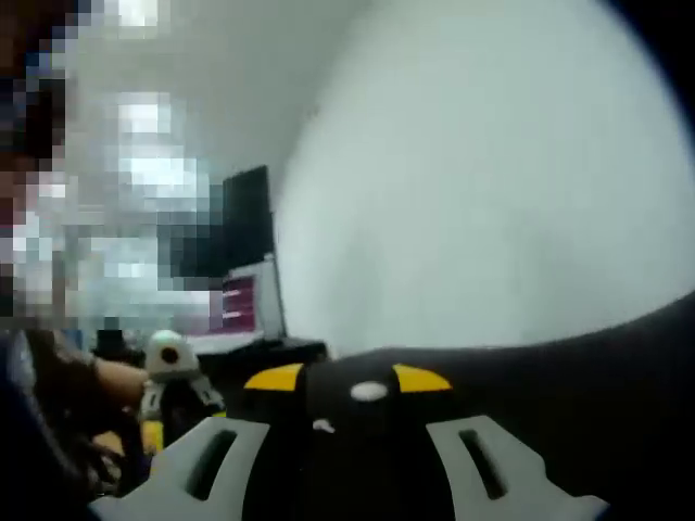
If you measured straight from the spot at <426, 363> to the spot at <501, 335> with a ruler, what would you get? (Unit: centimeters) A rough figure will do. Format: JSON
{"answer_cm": 19}
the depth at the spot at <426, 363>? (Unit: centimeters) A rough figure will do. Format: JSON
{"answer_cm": 49}
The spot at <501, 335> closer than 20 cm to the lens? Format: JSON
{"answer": false}
